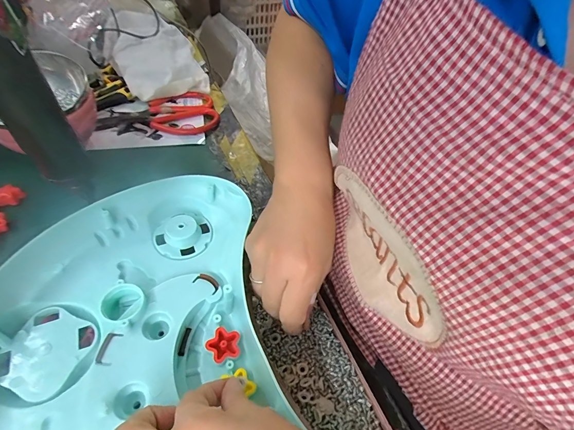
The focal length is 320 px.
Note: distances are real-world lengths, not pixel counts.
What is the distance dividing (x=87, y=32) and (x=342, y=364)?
22.77 inches

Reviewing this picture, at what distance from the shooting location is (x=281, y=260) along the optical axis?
8.82 inches

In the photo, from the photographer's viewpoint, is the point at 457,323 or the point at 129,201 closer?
the point at 457,323

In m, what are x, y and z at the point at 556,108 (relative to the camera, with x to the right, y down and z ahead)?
(0.100, -0.039, 0.117)

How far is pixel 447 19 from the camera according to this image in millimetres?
147

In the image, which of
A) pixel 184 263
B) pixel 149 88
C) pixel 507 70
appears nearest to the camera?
pixel 507 70

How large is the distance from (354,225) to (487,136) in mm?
133

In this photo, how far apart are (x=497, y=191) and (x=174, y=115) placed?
457mm

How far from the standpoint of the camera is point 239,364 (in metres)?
0.25

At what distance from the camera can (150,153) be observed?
1.429 feet

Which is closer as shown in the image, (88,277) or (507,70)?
(507,70)

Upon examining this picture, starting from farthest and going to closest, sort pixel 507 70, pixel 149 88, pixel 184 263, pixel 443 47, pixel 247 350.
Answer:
pixel 149 88 > pixel 184 263 > pixel 247 350 > pixel 443 47 > pixel 507 70

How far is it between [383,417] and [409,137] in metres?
0.22

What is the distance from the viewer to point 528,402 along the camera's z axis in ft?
0.47

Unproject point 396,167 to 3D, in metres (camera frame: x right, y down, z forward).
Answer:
(0.059, -0.025, 0.169)

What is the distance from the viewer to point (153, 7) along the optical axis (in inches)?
25.56

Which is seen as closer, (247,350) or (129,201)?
(247,350)

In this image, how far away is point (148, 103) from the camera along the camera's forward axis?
19.33 inches

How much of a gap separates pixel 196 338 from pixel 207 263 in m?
0.06

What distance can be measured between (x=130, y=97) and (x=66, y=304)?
0.36m

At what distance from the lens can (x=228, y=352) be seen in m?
0.25

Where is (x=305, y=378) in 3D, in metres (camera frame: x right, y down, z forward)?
(0.015, 0.134, 0.261)

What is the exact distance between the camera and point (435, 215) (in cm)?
15.5
